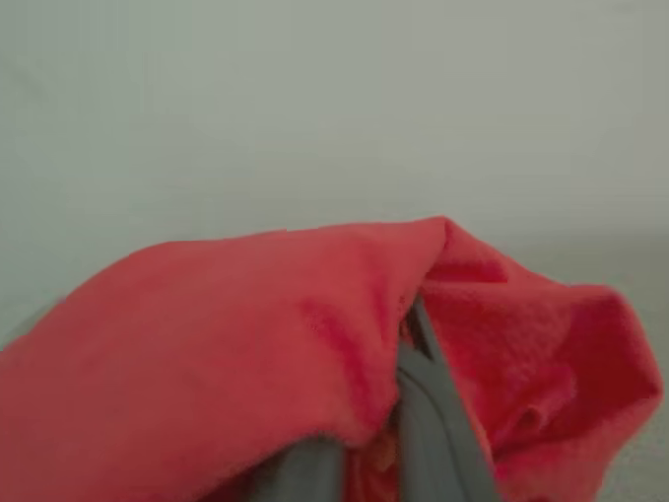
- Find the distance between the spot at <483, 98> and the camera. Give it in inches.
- It's about 17.6 in away.
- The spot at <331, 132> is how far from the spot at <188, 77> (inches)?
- About 5.0 in.
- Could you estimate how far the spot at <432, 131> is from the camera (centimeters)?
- That's 45.7 cm.
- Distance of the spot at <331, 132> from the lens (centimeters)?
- 44.1 cm, roughly.
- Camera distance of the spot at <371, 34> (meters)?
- It's about 0.399 m away.
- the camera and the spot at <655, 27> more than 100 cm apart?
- no
